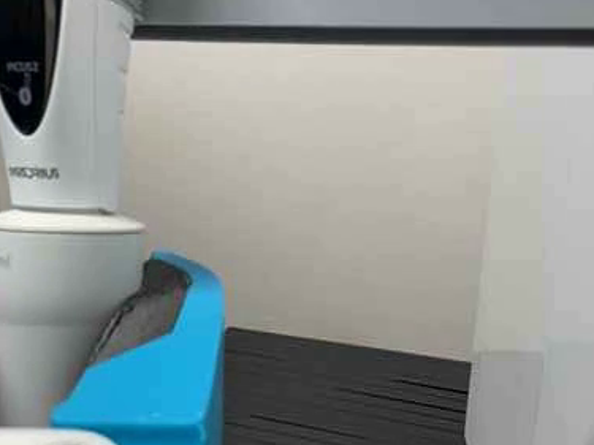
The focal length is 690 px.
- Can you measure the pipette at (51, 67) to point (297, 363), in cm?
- Going straight from the pipette at (51, 67) to point (297, 363) covers 61.3 cm.
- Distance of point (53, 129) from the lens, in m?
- Point (53, 129) is at a depth of 0.108 m.
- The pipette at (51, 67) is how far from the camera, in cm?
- The pipette at (51, 67) lies at roughly 10.7 cm from the camera.
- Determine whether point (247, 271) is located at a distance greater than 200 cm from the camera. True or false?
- false
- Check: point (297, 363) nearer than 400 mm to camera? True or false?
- false
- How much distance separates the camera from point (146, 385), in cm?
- Along the camera's viewing axis, point (146, 385) is 8.2 cm out.
